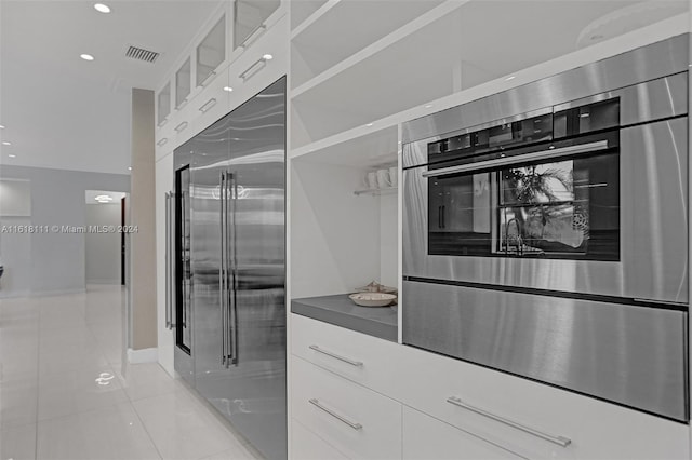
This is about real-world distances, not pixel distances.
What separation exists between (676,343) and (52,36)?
3.77 metres

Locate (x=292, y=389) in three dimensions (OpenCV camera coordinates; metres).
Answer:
(-0.25, 0.75, 1.91)

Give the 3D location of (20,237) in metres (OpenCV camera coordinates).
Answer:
(-6.52, 0.14, 8.14)

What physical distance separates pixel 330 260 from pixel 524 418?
1.19 meters

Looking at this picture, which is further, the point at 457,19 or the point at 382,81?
the point at 382,81

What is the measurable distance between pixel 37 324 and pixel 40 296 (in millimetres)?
3060

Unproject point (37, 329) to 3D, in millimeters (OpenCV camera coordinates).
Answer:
(-4094, 1326, 5395)

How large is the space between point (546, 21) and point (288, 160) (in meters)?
1.16

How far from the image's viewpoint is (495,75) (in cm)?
163

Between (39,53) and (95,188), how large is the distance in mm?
6342

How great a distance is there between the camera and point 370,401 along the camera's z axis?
1.46m

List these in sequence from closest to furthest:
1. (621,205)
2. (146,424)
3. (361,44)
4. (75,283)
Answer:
(621,205) → (361,44) → (146,424) → (75,283)

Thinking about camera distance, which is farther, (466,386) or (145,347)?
(145,347)

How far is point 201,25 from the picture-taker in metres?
2.80

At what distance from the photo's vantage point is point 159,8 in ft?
8.34

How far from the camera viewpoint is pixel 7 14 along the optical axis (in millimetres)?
2582

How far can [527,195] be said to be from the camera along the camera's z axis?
1040 millimetres

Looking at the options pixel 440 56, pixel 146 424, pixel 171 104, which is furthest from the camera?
pixel 171 104

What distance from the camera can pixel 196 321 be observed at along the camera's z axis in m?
3.00

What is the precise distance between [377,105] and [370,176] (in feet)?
1.17

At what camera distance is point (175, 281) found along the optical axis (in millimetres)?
3447

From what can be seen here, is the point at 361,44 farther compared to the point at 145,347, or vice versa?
the point at 145,347

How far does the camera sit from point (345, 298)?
1933 millimetres
